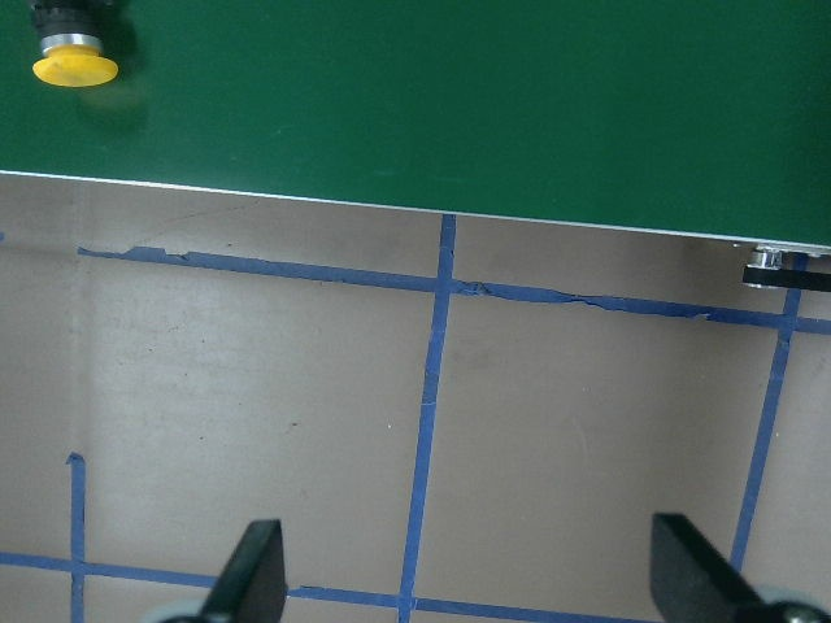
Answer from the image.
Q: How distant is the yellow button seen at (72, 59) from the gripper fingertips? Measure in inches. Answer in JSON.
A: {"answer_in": 11.8}
